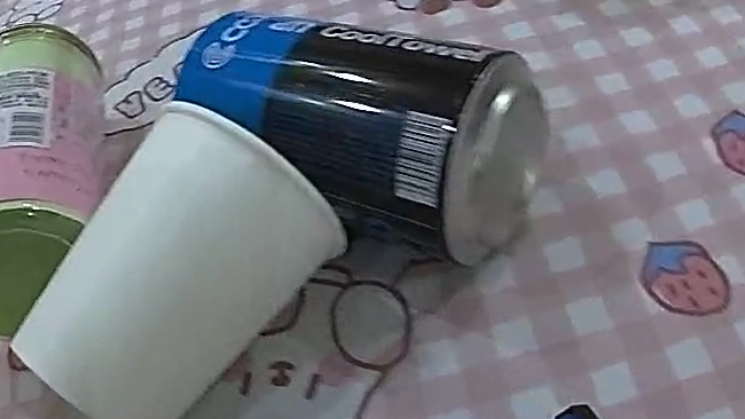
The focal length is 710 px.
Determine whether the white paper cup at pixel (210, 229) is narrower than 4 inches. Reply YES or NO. YES.
